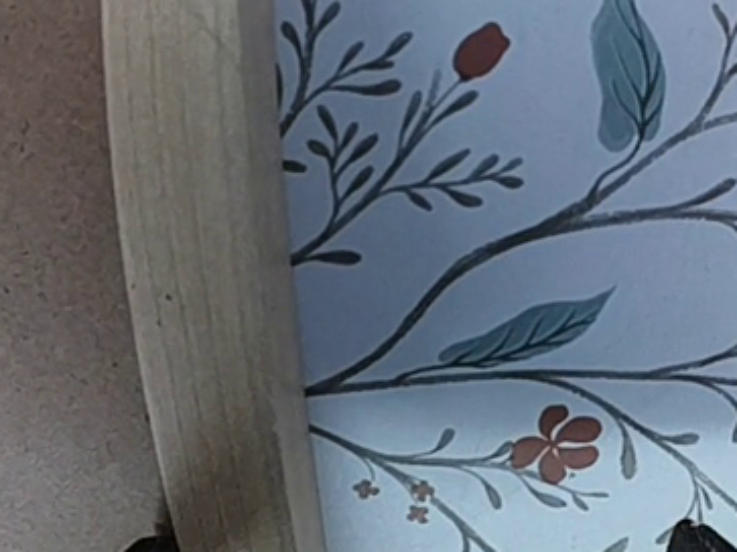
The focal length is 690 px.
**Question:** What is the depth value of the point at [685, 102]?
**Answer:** ~102 millimeters

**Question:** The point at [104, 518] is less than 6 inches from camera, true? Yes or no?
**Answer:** yes

